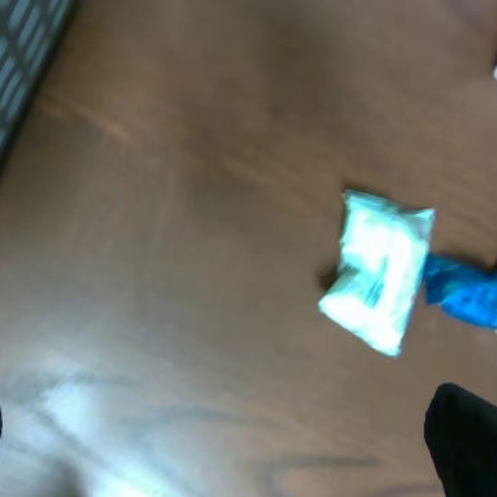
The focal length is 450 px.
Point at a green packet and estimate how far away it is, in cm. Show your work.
Location: (367, 298)
Opposite edges: (359, 337), (391, 202)
Span in the image = sqrt((391 - 359)^2 + (337 - 202)^2) = 139 px
Actual span ≈ 11.9 cm
Distance from the camera = focal length * actual span / span in the image = 450 * 11.9 / 139 = 38.5 cm
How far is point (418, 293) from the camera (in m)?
0.392
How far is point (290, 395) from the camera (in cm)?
37.6
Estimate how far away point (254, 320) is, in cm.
37.6
